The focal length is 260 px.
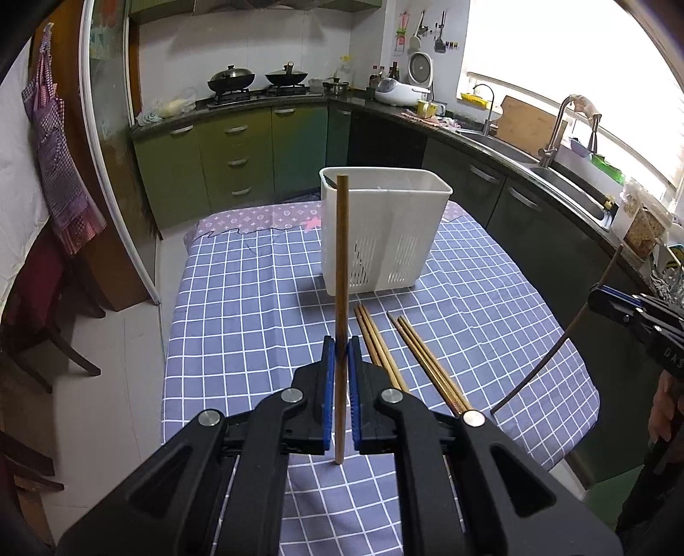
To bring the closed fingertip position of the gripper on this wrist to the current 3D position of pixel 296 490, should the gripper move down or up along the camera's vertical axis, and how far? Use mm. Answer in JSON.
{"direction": "down", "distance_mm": 161}

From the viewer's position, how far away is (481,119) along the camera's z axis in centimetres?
115.5

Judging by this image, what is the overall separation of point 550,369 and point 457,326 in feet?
0.575

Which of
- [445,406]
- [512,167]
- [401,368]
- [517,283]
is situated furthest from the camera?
[512,167]

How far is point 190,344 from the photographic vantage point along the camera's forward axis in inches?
11.25

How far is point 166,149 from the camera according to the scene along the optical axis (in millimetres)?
1164

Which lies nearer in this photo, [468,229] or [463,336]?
[463,336]

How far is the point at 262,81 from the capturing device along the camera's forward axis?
5.134 feet

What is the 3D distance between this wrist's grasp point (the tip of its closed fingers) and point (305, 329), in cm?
19.3

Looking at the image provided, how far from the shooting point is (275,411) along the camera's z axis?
0.239 feet

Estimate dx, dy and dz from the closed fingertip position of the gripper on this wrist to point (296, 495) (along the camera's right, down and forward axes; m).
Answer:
(-0.040, 0.165, 0.051)

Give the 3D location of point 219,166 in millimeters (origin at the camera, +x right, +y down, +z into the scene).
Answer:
(-760, -723, 1441)

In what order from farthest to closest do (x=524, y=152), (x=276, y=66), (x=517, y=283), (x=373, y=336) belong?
(x=276, y=66), (x=524, y=152), (x=517, y=283), (x=373, y=336)

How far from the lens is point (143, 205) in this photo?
1270 mm

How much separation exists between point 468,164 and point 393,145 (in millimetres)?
453

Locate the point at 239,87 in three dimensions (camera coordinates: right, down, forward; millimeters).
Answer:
(-659, -1267, 1294)

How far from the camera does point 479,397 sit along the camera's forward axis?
26.0 centimetres

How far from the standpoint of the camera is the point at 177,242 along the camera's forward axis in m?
1.544

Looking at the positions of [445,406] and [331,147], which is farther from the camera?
[331,147]

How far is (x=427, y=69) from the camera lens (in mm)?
1200

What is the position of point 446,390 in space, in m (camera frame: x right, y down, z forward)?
(0.123, 0.126, 0.266)

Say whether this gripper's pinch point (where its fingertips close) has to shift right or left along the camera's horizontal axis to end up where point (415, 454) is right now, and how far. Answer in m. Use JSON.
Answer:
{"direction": "right", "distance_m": 0.020}

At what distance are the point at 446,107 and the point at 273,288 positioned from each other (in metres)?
1.652

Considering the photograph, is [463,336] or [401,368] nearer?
[401,368]

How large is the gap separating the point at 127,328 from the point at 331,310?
52.81 inches

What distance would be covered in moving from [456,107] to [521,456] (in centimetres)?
177.6

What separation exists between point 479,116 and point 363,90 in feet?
3.419
